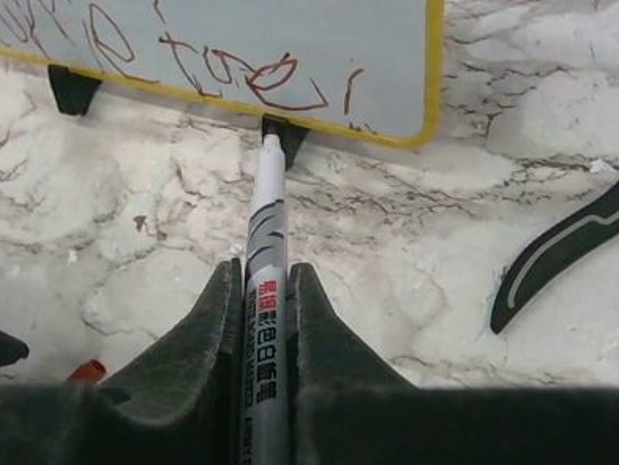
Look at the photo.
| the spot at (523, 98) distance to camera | 29.7 cm. |
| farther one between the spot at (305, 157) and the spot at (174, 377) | The spot at (305, 157). |
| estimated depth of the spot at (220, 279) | 13.6 cm. |
